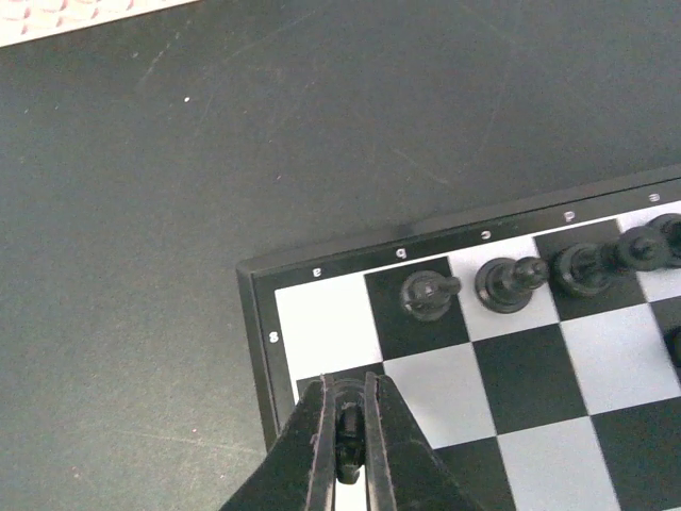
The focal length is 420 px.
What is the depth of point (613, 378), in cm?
13.8
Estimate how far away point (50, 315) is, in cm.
17.1
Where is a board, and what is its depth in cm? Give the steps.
Pixel: (547, 404)
Edge pixels: (249, 338), (667, 338)
Size in the image = 667 - 249 = 418 px
Physical size ~ 14.4 cm
Distance from the camera = focal length * physical size / size in the image = 420 * 14.4 / 418 = 14.5 cm
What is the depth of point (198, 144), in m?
0.183
